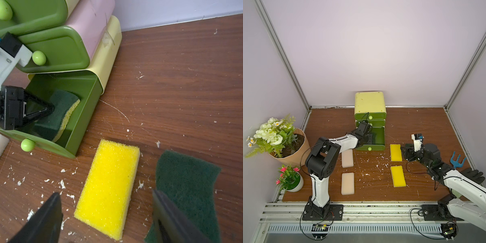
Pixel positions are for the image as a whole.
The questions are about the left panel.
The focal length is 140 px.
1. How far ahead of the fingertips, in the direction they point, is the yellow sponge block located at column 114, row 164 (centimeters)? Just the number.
10.7
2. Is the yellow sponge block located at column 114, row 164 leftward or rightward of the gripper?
right
